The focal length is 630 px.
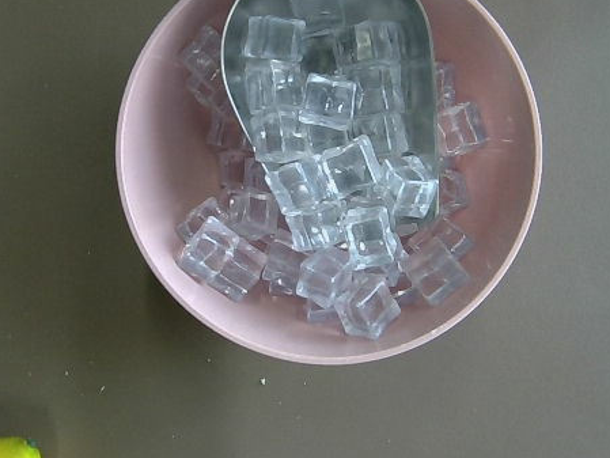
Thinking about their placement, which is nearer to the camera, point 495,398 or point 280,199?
point 280,199

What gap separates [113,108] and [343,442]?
0.823ft

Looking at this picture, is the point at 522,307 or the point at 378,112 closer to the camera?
the point at 378,112

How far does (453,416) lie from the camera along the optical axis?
394mm

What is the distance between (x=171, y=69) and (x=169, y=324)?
0.158 meters

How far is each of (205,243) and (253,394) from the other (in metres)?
0.120

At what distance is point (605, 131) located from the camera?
0.399 m

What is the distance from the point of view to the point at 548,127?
0.397m

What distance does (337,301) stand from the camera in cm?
31.5

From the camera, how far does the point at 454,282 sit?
1.033ft

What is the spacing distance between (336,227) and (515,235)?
0.083 meters

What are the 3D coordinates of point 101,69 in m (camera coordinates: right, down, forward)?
(-0.129, -0.100, 0.387)

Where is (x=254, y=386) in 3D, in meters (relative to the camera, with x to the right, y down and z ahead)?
(-0.031, 0.096, 0.389)

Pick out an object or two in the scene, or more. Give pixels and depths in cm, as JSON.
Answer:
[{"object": "pink ice bowl", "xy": [156, 159], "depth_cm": 32.3}]

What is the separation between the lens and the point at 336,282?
311 millimetres

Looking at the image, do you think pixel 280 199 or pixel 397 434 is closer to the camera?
pixel 280 199

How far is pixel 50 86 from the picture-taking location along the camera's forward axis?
385 millimetres

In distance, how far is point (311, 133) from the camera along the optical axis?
0.303 meters
